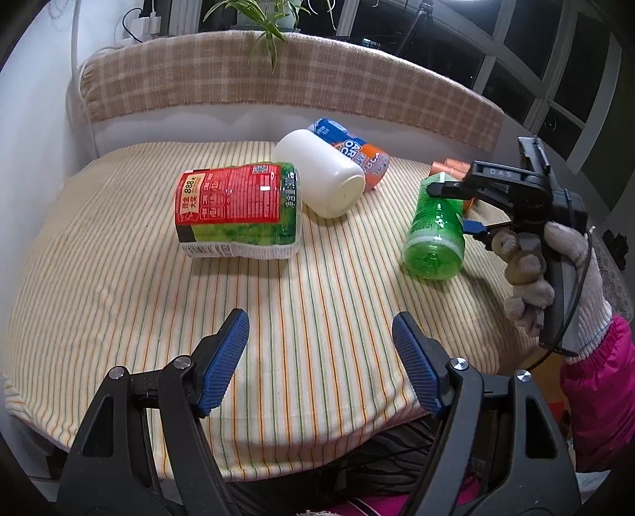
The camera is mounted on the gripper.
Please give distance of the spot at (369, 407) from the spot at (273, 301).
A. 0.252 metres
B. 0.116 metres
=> B.
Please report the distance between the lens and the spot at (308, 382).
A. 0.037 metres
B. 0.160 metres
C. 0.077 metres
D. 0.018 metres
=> B.
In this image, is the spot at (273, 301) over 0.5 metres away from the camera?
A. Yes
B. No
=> B.
